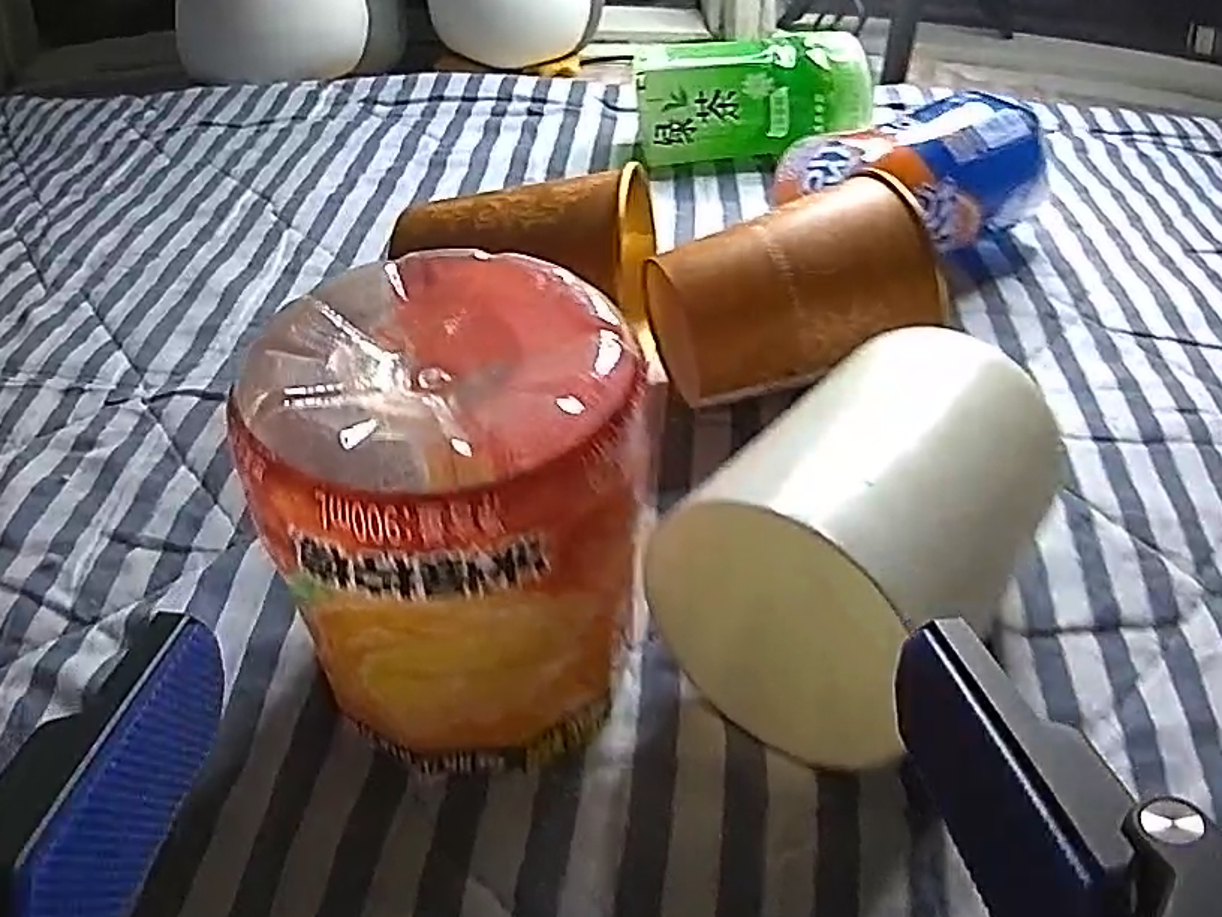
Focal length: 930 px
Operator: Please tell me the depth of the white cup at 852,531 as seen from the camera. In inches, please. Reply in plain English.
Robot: From the lens, the white cup at 852,531 is about 6.8in away.
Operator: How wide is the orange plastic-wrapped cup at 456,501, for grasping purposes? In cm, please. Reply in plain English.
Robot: The orange plastic-wrapped cup at 456,501 has a width of 7.9cm.
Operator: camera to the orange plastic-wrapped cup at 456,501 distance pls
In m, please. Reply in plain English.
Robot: The depth of the orange plastic-wrapped cup at 456,501 is 0.158m.
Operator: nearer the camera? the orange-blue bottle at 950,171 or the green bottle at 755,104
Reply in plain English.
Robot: Checking the orange-blue bottle at 950,171 against the green bottle at 755,104, the one with less depth is the orange-blue bottle.
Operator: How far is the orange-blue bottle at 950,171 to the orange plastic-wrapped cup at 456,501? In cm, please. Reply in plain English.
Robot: The distance from the orange-blue bottle at 950,171 to the orange plastic-wrapped cup at 456,501 is 27.9cm.
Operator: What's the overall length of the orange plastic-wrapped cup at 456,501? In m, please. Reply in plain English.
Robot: The physical length of the orange plastic-wrapped cup at 456,501 comes to roughly 0.123m.
